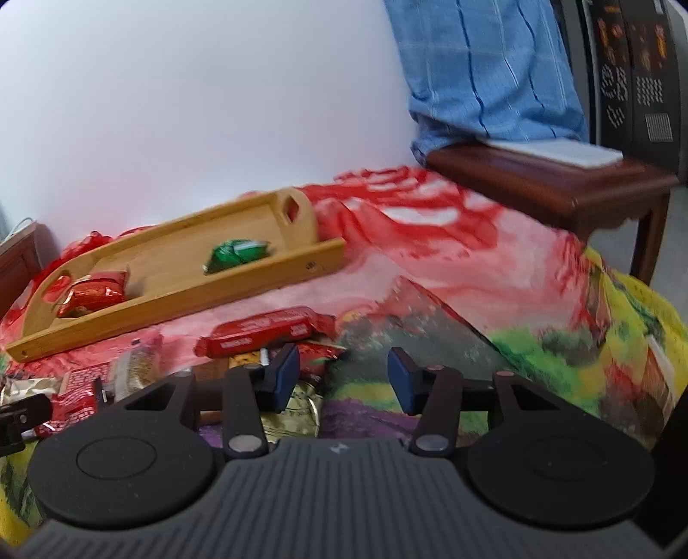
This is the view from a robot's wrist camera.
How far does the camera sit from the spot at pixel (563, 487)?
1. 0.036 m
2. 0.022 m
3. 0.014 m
1. 0.036 m
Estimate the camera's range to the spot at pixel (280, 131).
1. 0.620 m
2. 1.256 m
1. 0.620 m
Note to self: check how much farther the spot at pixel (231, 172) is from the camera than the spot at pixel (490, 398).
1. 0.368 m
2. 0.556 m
2. 0.556 m
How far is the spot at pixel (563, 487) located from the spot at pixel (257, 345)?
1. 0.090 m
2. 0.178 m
2. 0.178 m
